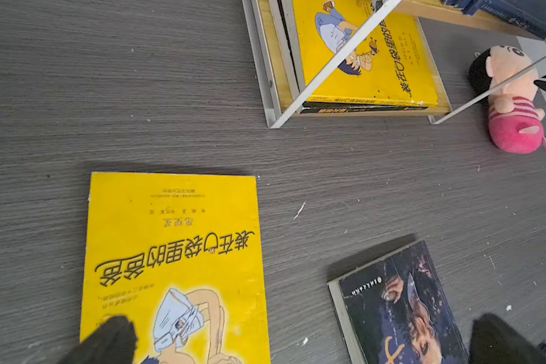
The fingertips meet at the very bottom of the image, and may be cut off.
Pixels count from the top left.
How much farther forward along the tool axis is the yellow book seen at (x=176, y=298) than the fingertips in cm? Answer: ~13.9cm
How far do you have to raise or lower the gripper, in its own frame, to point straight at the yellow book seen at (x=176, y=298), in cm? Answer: down by 14.9cm
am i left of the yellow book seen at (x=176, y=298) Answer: no
